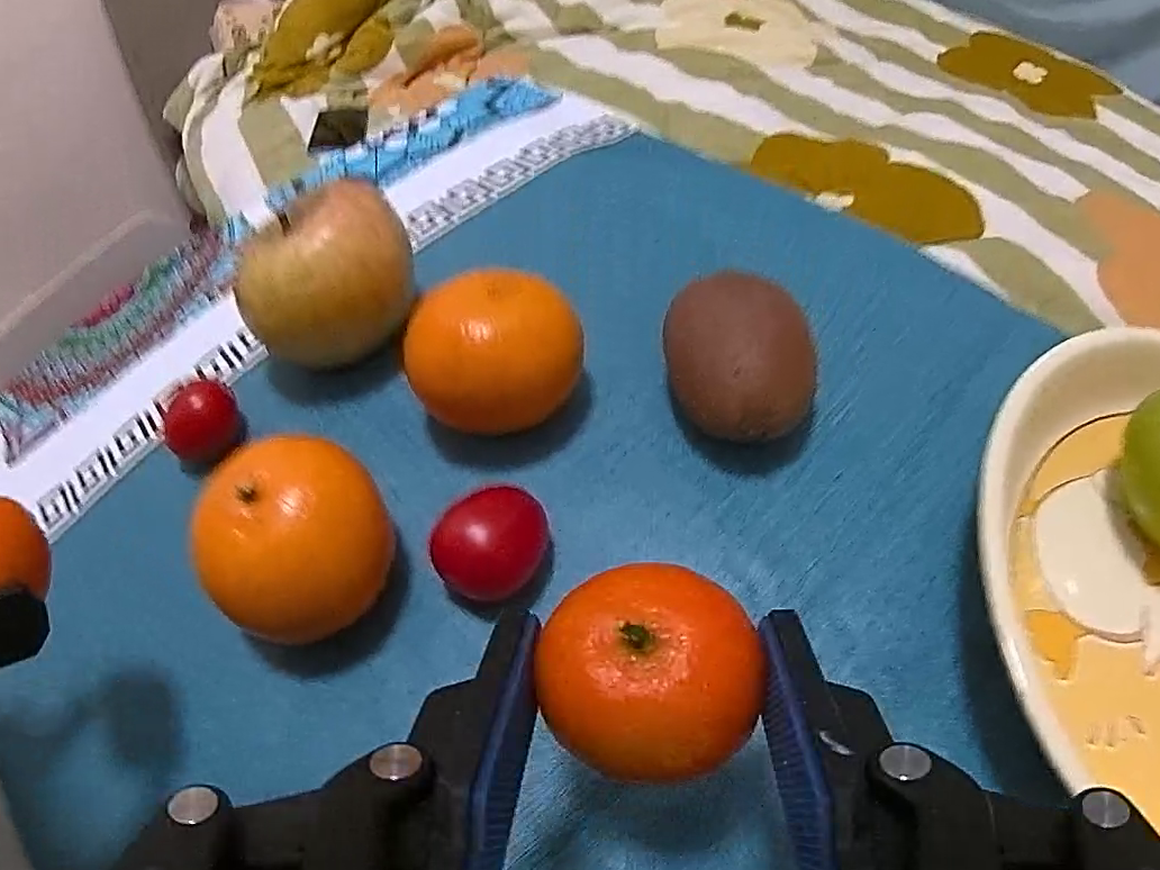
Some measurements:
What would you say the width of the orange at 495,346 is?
57 mm
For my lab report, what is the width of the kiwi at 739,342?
47 mm
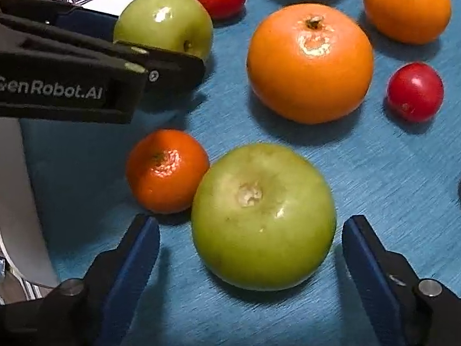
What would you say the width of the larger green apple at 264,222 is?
47 mm
